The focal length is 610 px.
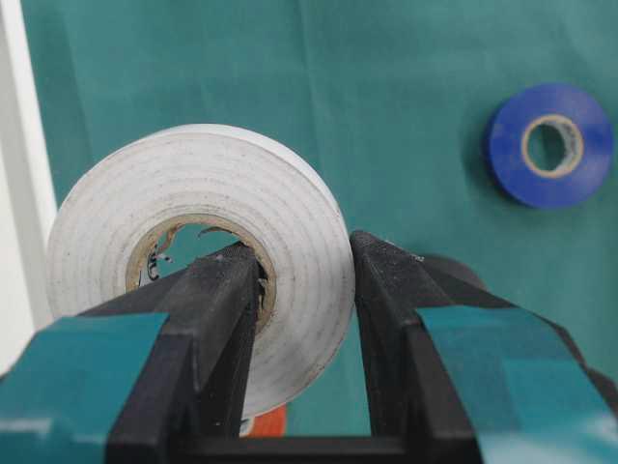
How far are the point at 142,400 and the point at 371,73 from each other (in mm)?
337

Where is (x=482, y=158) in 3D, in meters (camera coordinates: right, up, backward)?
(0.115, 0.044, -0.387)

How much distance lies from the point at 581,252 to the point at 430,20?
0.575 ft

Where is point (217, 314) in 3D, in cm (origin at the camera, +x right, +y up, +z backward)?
(-1.4, -1.5, -10.6)

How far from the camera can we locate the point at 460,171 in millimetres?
387

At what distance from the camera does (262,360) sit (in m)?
0.15

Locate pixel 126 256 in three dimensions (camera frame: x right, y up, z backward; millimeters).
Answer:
(-40, -7, -143)

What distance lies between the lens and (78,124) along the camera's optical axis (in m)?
0.38

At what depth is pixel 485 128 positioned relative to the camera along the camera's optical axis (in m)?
0.39

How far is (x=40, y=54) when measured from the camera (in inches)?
15.04

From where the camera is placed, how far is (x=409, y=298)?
0.11 m

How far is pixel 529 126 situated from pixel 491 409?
0.33m

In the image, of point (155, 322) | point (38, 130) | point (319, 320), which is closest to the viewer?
point (155, 322)

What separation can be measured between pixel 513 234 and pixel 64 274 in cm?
31.1

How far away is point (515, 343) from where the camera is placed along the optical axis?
0.09 metres

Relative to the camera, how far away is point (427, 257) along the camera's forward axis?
1.227ft

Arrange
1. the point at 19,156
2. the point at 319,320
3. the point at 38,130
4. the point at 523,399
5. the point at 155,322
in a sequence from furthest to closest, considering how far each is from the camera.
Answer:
the point at 19,156
the point at 38,130
the point at 319,320
the point at 155,322
the point at 523,399

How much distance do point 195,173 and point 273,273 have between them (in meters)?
0.03

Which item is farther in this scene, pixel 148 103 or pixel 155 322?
pixel 148 103

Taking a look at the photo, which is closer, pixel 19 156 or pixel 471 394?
pixel 471 394

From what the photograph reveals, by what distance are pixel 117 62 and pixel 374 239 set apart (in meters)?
0.28

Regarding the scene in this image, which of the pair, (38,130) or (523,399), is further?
(38,130)

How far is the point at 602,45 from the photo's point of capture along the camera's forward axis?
38.5 cm
